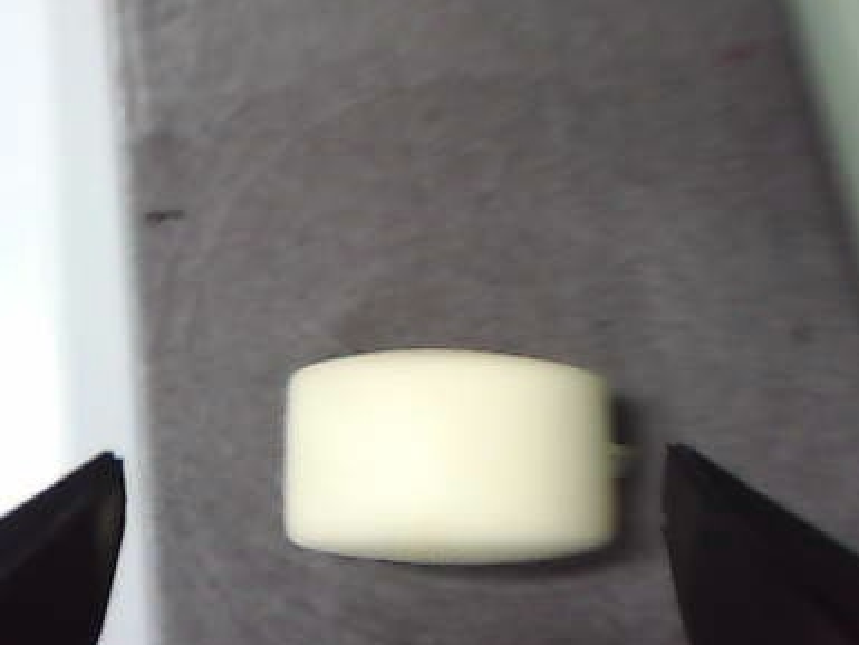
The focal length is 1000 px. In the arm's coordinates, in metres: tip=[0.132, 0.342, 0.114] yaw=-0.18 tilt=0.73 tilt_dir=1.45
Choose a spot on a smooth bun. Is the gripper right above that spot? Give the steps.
Smooth bun: pixel (447, 451)
Where the gripper would land: (409, 519)
Gap right in the picture ≈ 0.007 m
Gap up in the picture ≈ 0.011 m
Picture right, in the arm's axes = (cos(yaw), sin(yaw)) = (cos(-0.18), sin(-0.18)) = (0.984, -0.179)
Picture up, in the arm's axes = (-sin(yaw), cos(yaw)) = (0.179, 0.984)
Move = gap right × picture right + gap up × picture up = 0.007 × (0.984, -0.179) + 0.011 × (0.179, 0.984) = (0.009, 0.010) m
Goal = tip + move = (0.132, 0.342) + (0.009, 0.010) = (0.141, 0.352) m
Distance to move = √(0.009² + 0.010²) = 0.013 m
Lined up (within 0.02 m)? 0.013 < 0.02, so yes
